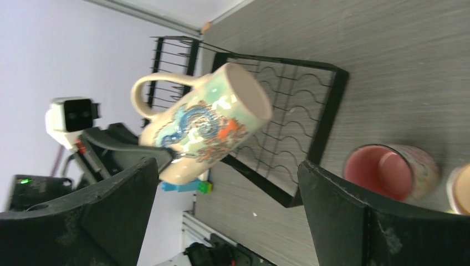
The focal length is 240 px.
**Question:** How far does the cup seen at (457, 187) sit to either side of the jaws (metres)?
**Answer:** 0.234 to the right

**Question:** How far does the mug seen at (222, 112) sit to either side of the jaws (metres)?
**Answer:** 0.006 to the left

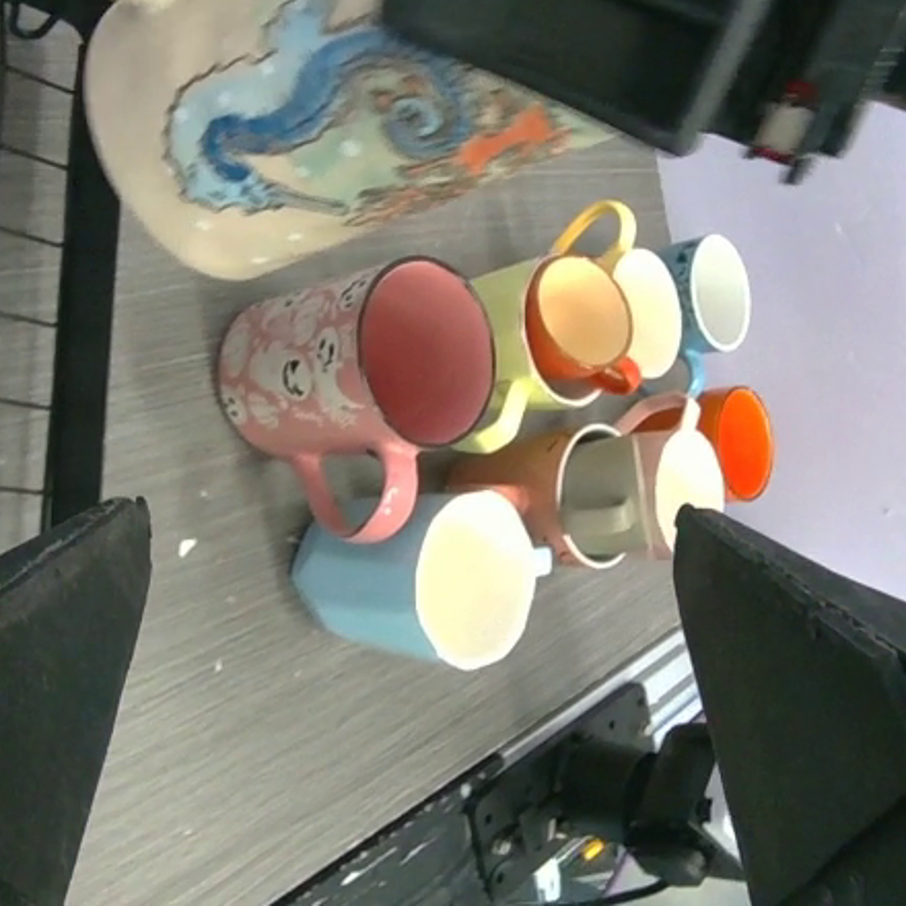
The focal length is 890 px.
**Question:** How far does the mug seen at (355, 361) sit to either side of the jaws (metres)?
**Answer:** 0.026 to the left

